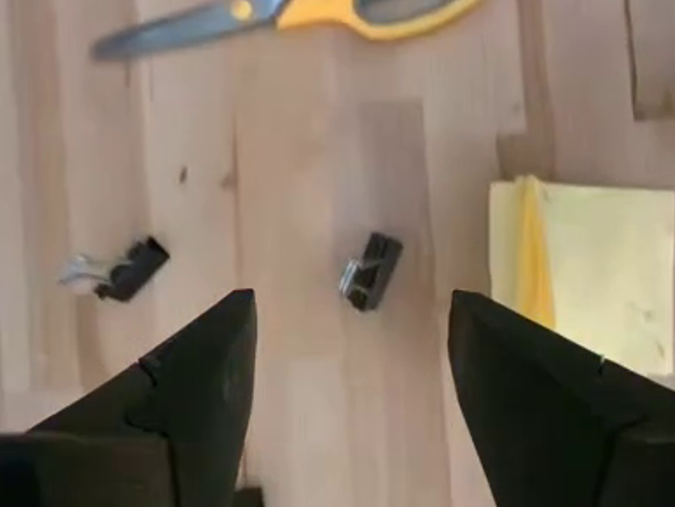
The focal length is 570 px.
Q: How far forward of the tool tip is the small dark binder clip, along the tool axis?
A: 13.8 cm.
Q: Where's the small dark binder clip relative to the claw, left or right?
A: Right.
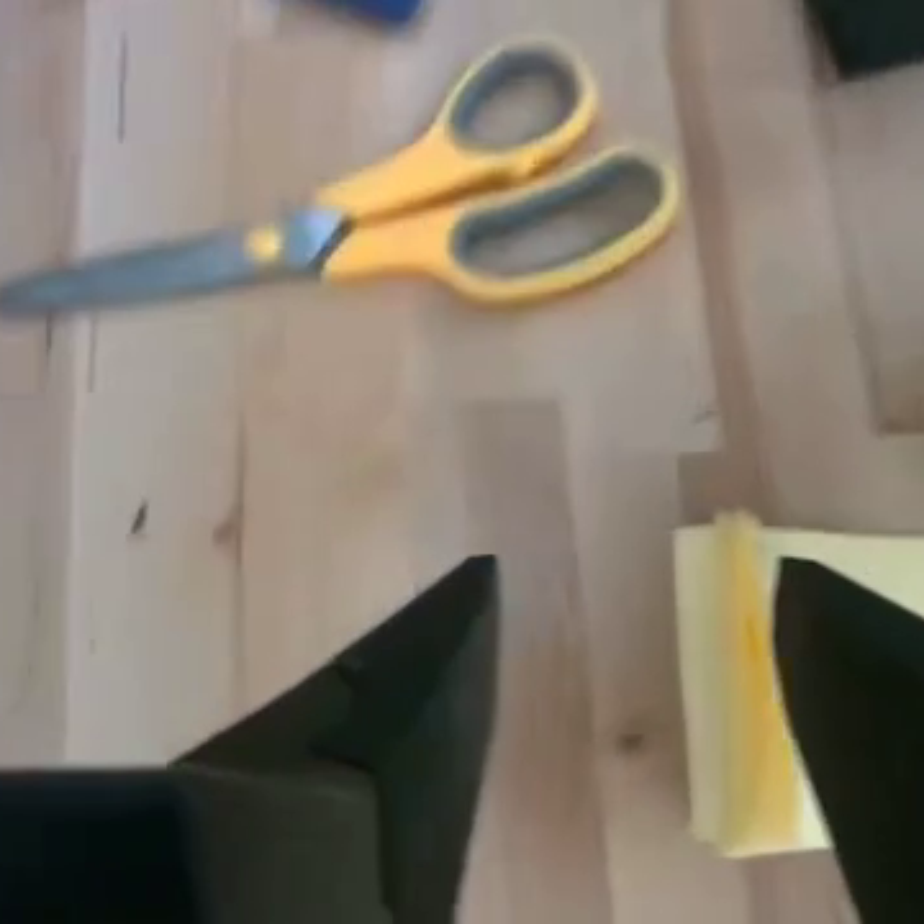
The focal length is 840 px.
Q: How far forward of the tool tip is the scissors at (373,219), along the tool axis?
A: 14.9 cm.
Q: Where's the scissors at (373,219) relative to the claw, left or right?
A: Left.
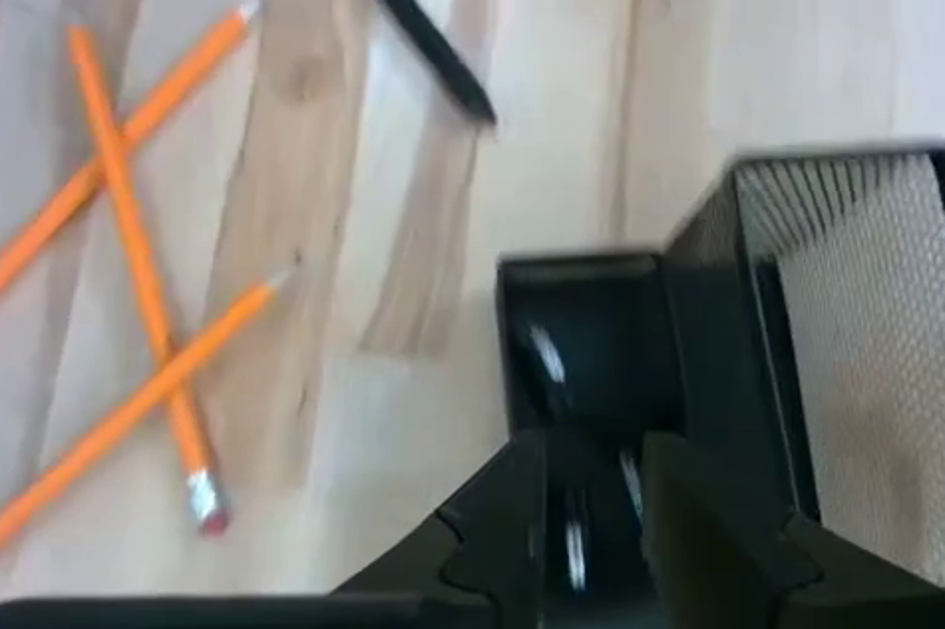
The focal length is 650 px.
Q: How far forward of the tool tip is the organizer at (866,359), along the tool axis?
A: 8.2 cm.
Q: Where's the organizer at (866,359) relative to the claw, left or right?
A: Right.
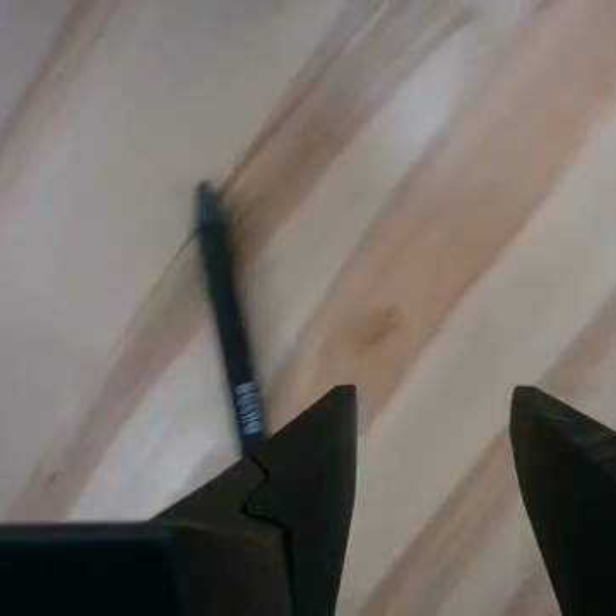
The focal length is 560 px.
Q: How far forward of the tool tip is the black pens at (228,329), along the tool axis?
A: 6.5 cm.
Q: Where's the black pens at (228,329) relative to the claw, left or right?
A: Left.
